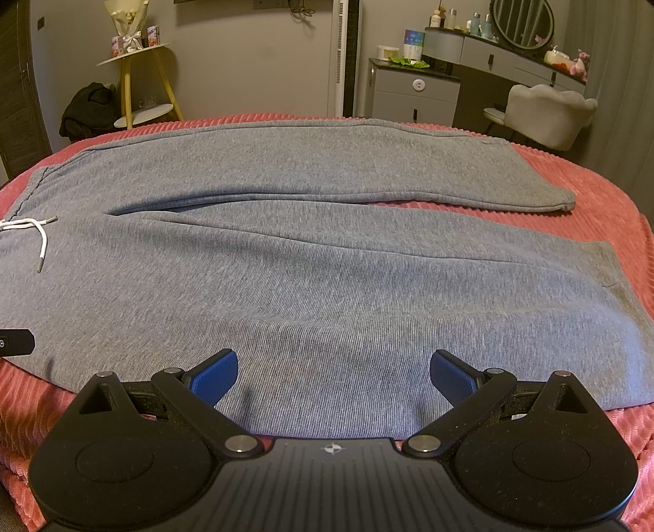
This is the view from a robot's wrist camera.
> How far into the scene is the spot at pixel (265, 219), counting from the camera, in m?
0.304
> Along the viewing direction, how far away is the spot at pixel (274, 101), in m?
1.795
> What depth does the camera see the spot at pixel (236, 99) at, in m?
1.774
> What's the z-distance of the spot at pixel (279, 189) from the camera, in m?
0.340
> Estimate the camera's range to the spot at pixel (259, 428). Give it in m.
0.158
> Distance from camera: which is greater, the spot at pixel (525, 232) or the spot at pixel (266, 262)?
spot at pixel (525, 232)
